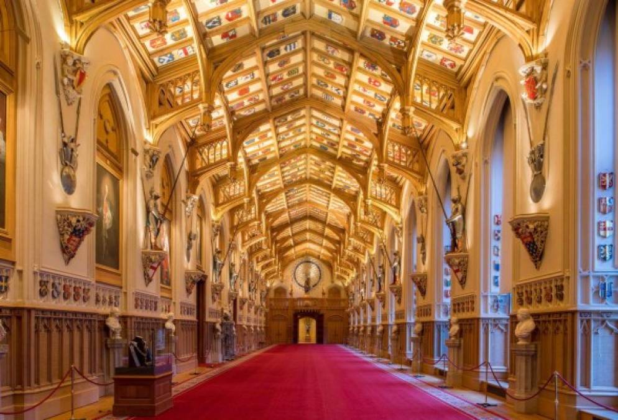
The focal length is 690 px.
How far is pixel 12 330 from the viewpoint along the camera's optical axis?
441 inches

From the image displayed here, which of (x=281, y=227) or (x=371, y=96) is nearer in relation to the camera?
(x=371, y=96)

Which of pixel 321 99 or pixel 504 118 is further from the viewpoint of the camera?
pixel 321 99

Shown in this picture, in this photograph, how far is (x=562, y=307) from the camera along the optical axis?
11945 millimetres

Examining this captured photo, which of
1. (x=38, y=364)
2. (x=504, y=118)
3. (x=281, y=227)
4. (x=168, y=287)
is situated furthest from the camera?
(x=281, y=227)

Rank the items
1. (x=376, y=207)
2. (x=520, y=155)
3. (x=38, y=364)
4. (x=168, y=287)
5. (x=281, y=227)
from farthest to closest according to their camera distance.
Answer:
(x=281, y=227)
(x=376, y=207)
(x=168, y=287)
(x=520, y=155)
(x=38, y=364)

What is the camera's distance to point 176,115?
1953 centimetres

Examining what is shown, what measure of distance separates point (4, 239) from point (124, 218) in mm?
6617

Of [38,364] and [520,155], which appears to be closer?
[38,364]

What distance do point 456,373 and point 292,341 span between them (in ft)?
158

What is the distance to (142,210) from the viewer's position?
18844 mm

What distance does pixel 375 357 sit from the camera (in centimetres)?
3716

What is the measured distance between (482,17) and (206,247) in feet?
60.7

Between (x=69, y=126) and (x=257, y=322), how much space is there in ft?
141

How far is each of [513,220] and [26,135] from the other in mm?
8909

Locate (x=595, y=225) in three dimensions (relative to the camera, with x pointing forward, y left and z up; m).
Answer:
(11.58, -4.79, -0.26)

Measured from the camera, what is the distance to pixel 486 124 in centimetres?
1781

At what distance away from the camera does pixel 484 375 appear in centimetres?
1761

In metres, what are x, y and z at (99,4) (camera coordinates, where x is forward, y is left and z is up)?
(13.45, 4.08, 3.98)

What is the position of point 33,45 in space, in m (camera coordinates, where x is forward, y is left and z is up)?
(11.92, 4.74, 2.84)

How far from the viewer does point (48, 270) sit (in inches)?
484

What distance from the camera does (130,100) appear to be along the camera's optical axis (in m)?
17.8

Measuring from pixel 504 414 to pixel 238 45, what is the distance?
1253cm
